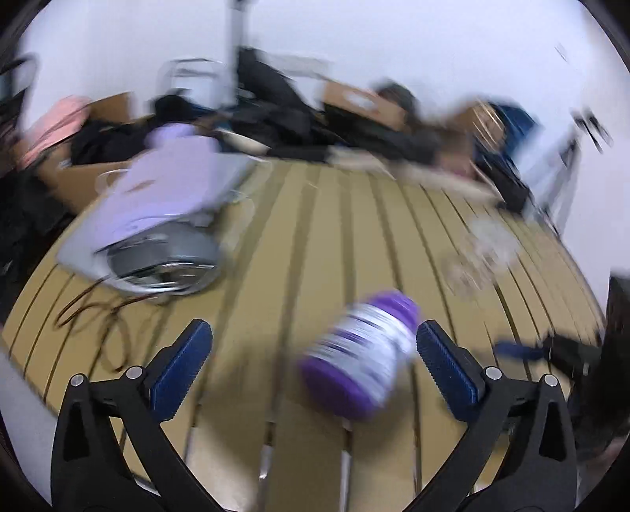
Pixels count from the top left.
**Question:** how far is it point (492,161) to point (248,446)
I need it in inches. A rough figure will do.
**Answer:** 37 inches

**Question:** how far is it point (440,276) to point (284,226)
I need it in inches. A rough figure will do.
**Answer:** 9 inches

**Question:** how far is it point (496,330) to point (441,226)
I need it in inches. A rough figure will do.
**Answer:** 8 inches

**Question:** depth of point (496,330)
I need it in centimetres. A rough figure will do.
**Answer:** 23 centimetres

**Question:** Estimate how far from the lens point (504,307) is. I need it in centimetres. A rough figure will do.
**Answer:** 26 centimetres

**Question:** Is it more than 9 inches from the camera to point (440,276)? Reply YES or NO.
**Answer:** YES

